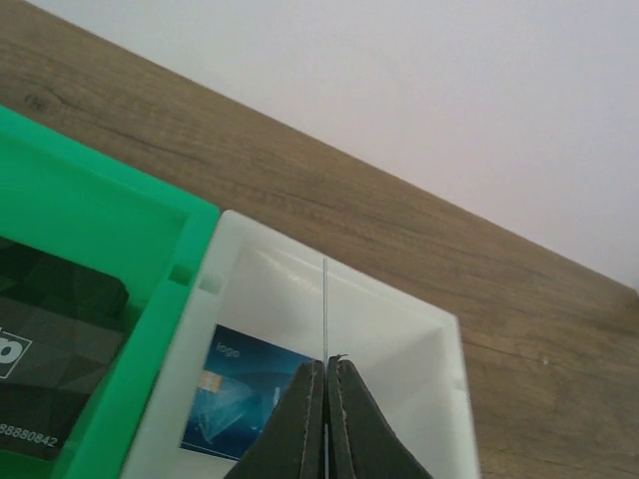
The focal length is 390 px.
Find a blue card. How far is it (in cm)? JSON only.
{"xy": [247, 373], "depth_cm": 18.7}
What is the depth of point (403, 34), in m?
0.291
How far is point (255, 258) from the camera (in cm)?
15.9
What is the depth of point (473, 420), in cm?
26.5
